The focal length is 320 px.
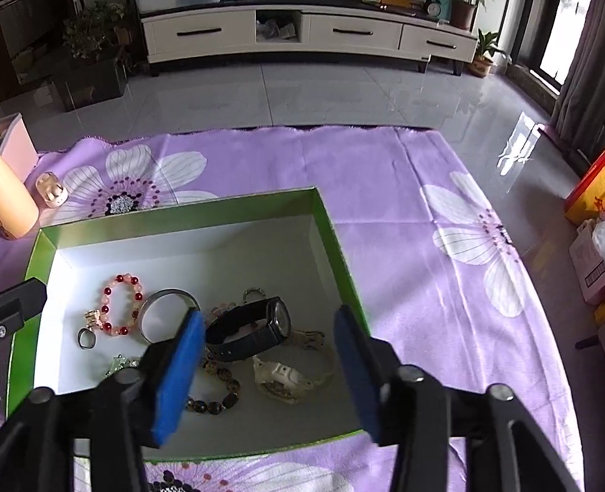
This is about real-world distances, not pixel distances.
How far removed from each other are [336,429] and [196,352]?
179 mm

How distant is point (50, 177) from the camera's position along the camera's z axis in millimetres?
348

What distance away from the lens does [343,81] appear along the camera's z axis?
1.534 meters

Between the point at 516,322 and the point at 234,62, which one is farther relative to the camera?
the point at 234,62

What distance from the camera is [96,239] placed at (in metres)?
0.264

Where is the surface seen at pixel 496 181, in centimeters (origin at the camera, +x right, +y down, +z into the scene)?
(84.2, -26.5, 117.9)

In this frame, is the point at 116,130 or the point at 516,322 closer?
the point at 516,322

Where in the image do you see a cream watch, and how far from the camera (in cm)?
[287, 375], 21.5 cm

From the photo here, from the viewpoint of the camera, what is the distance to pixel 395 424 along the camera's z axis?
69 mm

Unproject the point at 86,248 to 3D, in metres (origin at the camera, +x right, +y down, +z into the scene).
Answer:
(-0.217, 0.005, 0.270)

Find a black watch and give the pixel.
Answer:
[250, 328]

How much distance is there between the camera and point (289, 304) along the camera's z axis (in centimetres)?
29.5

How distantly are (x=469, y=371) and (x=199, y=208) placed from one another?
298 millimetres

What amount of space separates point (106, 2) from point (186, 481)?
2157 mm

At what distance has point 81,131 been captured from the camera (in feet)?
3.882

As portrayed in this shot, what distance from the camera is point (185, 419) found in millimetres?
220

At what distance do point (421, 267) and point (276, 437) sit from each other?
0.225m

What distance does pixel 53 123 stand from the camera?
123.5 centimetres

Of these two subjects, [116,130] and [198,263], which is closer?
[198,263]
